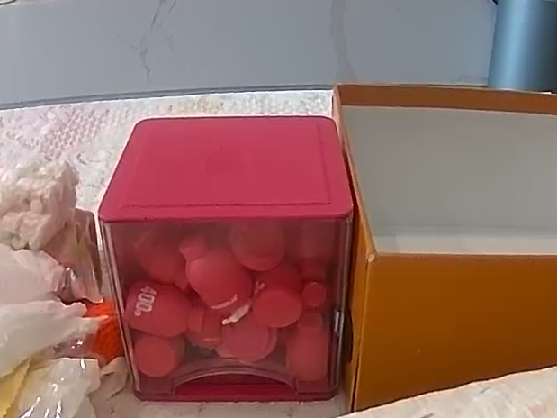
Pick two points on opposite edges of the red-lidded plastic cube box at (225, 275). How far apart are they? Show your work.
Real size ≈ 15.3 cm
Opposite edges: (225, 116), (225, 400)
Size in pixels = 400 − 116 = 284 px
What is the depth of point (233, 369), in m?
0.34
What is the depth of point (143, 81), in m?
1.82
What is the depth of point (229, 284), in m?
0.31
